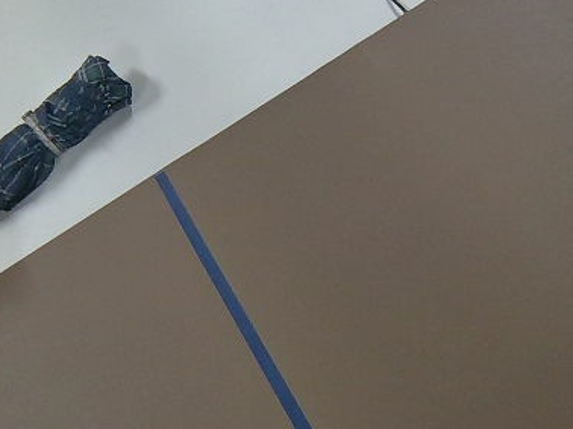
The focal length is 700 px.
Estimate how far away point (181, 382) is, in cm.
52.3
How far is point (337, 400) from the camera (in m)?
0.494
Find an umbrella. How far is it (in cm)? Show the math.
Location: (14, 167)
Edges: (9, 132), (49, 175)
Size in pixels = √((49 - 9)² + (175 - 132)²) = 59 px
True size ≈ 6.0 cm
Distance from the camera = focal length · true size / size in pixels = 700 · 6.0 / 59 = 71.2 cm
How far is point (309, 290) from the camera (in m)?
0.535
